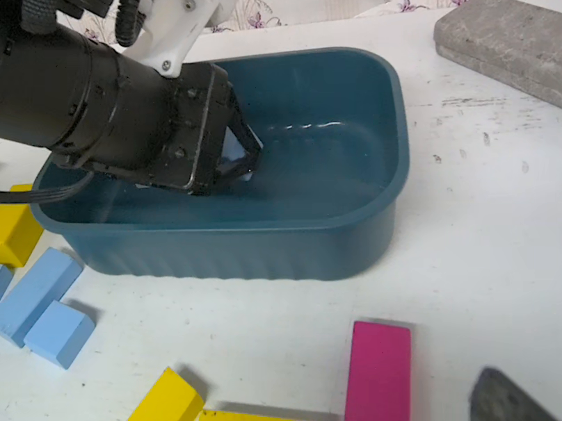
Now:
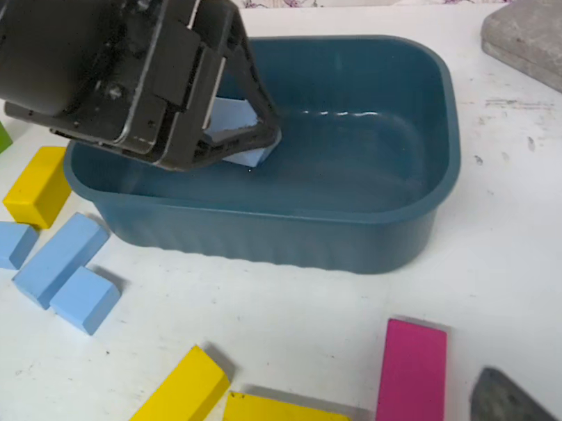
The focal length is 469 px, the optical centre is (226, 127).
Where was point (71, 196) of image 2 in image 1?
[43, 232]
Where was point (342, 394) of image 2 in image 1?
[312, 401]
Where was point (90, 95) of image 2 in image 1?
moved
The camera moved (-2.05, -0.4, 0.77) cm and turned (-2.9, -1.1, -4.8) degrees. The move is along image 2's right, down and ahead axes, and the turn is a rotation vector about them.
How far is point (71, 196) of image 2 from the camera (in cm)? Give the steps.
In image 1: (43, 232)
Lens distortion: small, but non-square pixels can throw off triangulation
Depth ~ 38.3 cm
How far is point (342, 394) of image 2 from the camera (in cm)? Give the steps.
In image 1: (312, 401)
Lens distortion: small, but non-square pixels can throw off triangulation
Depth ~ 24.0 cm
